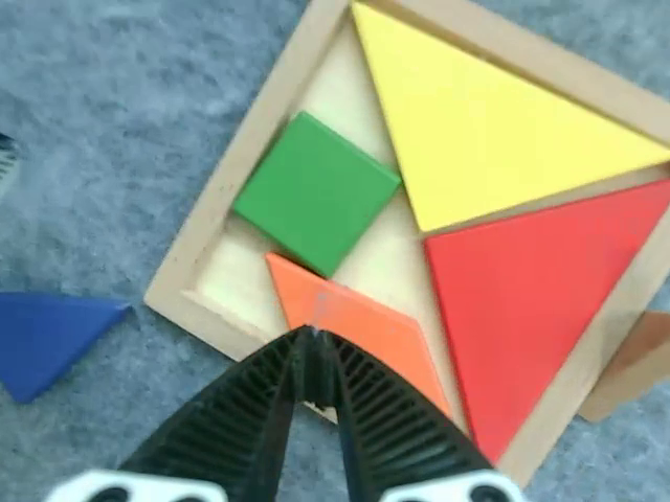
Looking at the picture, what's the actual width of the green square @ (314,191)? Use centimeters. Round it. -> I'd put it at 4cm.
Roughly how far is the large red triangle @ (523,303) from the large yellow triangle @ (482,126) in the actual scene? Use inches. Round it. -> My estimate is 2in.
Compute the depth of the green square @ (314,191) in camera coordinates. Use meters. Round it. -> It's about 0.13m away.
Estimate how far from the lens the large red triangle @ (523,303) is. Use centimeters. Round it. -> Maybe 13cm.
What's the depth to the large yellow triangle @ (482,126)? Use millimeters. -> Somewhere near 127mm.
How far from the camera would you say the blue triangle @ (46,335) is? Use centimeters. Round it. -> About 14cm.
